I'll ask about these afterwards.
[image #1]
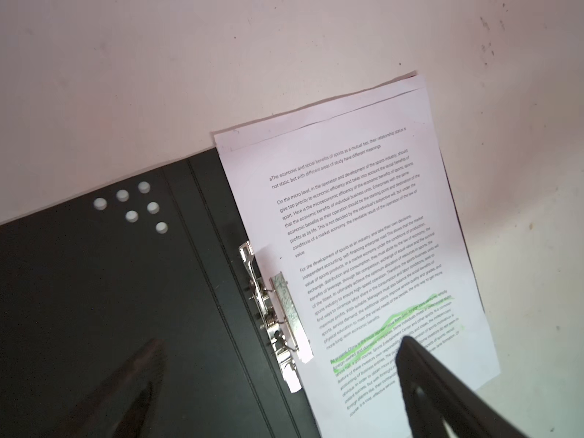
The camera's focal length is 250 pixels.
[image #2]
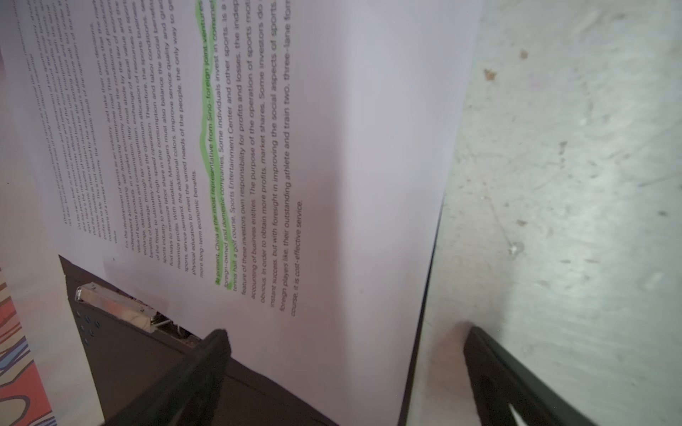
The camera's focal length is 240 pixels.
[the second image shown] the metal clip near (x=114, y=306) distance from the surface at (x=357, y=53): 237 mm
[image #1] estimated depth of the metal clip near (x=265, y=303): 204 mm
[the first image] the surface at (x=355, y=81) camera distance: 229 mm
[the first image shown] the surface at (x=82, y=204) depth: 159 mm
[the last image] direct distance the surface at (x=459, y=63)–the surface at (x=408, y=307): 87 mm
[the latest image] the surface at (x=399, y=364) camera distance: 110 mm
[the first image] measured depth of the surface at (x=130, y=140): 168 mm
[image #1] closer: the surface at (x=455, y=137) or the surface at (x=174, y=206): the surface at (x=174, y=206)
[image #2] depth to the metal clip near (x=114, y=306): 182 mm
